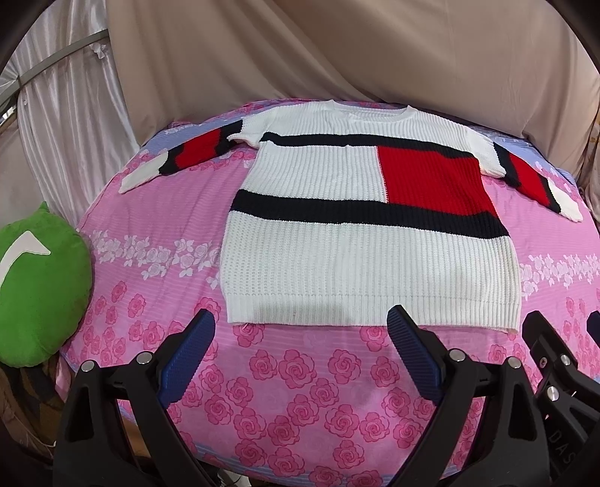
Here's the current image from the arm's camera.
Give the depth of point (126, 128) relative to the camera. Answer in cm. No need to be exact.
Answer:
45 centimeters
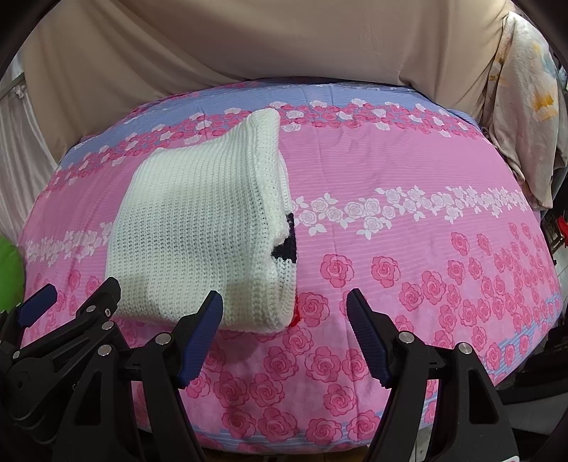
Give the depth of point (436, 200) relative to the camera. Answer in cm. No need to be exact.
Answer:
28 centimeters
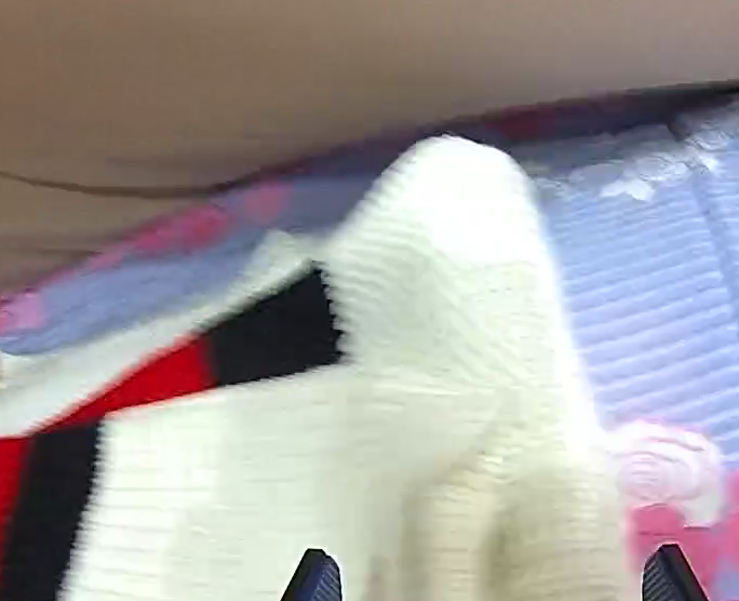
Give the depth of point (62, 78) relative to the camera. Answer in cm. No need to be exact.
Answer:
24 centimeters
